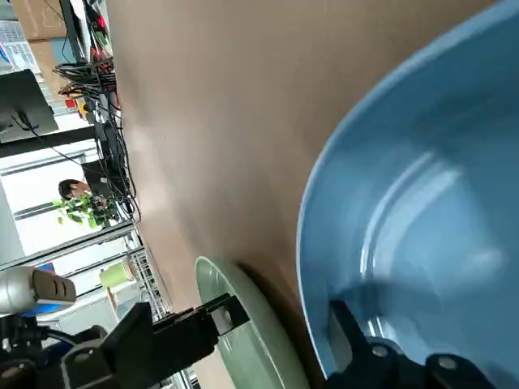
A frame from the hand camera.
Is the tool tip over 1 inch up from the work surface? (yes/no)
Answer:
Yes
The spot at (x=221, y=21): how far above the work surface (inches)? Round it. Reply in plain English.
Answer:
It's 0 inches up.
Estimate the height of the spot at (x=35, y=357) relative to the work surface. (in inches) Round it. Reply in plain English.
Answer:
Its height is 7 inches.
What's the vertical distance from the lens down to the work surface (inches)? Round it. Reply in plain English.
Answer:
The camera is at 4 inches.
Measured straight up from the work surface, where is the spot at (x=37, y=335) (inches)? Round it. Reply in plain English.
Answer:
Its height is 7 inches.
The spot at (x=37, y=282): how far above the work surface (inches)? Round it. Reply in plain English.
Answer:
It's 6 inches up.
